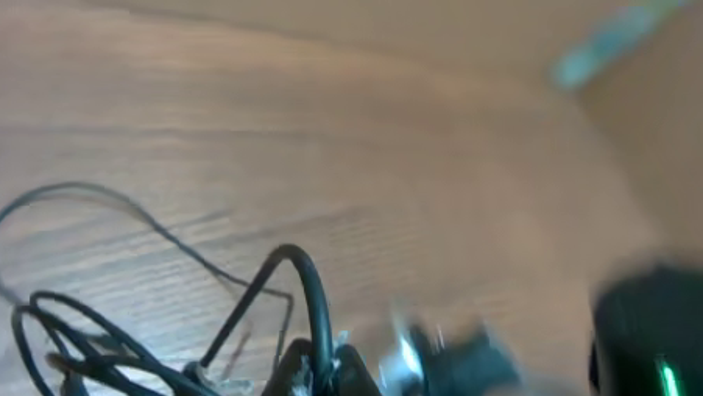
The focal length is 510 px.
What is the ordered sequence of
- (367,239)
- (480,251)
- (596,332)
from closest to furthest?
1. (596,332)
2. (367,239)
3. (480,251)

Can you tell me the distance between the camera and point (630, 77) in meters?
0.943

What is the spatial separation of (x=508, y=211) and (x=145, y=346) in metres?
0.495

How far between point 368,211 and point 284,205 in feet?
0.337

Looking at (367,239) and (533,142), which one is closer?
(367,239)

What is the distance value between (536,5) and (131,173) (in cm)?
64.1

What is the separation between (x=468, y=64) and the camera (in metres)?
0.845

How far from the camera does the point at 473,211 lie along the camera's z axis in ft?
2.148

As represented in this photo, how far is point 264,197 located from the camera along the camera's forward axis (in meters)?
0.499

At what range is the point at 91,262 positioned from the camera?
0.383 meters

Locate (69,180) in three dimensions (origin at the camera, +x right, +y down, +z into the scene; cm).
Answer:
(-23.3, -1.5, 40.6)

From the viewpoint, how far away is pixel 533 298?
24.68 inches

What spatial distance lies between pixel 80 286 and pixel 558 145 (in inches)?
29.62

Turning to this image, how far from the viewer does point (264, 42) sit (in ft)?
2.024

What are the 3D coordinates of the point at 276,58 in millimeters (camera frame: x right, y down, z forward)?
(-92, -171, 613)

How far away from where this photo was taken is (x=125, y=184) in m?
0.430

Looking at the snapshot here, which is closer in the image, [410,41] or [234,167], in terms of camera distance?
[234,167]

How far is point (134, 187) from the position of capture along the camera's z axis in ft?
1.420

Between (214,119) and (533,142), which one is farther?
(533,142)

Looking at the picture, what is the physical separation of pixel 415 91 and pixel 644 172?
48.3cm

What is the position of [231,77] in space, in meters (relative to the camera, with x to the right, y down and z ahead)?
(-0.135, -0.135, 0.559)

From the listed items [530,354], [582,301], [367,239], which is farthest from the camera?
[582,301]

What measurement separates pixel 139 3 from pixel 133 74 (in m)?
0.098
